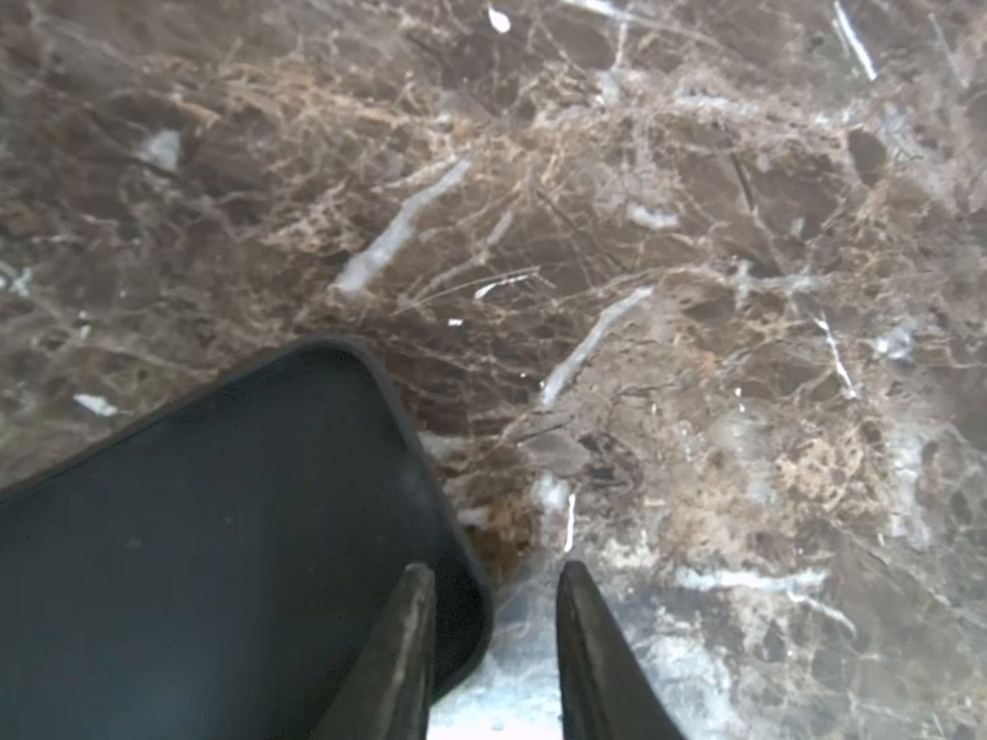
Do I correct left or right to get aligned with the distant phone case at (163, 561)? Left
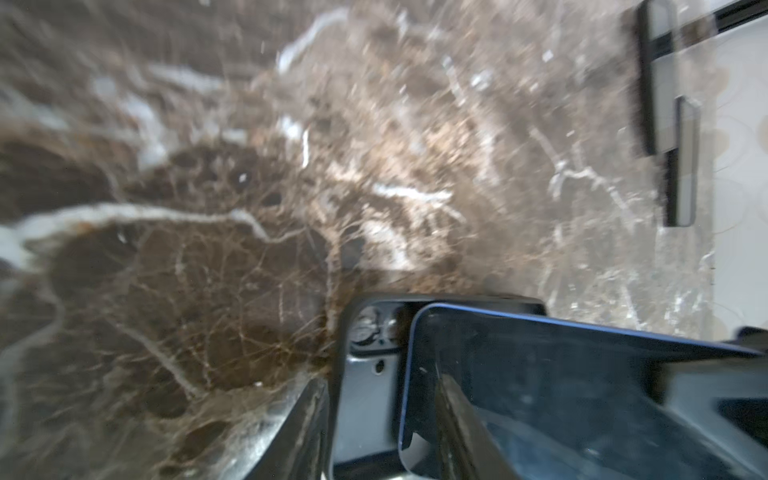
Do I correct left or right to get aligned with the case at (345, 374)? Left
